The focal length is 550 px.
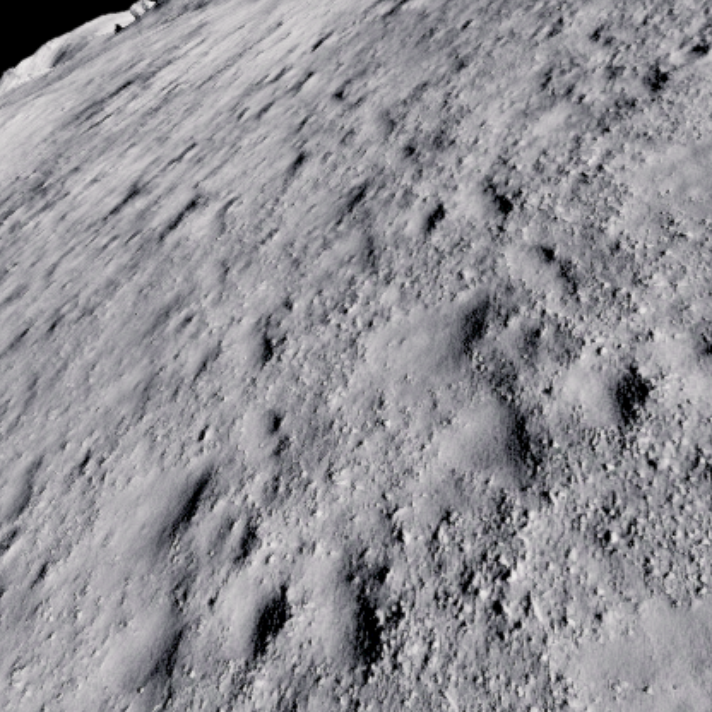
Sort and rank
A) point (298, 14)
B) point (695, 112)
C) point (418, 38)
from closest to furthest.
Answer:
point (695, 112) → point (418, 38) → point (298, 14)

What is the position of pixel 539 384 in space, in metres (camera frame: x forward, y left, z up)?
(5.94, -1.96, -0.27)

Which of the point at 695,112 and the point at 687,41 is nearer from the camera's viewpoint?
the point at 695,112

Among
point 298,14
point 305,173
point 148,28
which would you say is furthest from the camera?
point 148,28

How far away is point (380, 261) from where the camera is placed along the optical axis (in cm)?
832

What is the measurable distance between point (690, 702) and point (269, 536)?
3.88m

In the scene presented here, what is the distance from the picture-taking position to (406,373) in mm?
6769

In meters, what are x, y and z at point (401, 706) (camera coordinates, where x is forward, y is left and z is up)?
(4.70, -0.36, -2.75)

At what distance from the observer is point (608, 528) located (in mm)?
4848

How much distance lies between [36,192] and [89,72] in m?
14.3

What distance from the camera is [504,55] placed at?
10836mm

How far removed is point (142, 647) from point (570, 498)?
14.9ft

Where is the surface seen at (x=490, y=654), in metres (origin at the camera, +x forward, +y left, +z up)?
(4.65, -1.07, -2.34)

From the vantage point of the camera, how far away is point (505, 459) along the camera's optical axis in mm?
5589

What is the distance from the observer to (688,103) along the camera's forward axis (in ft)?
25.2

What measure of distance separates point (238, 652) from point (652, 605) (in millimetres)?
3665

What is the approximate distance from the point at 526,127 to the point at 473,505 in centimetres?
658

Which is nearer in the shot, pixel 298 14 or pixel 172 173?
pixel 172 173

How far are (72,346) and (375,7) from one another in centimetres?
1387

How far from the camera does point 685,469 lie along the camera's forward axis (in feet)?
16.0

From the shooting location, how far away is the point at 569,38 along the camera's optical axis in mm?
10204

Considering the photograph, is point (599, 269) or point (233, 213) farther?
point (233, 213)

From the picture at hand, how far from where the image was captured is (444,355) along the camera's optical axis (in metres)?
6.71
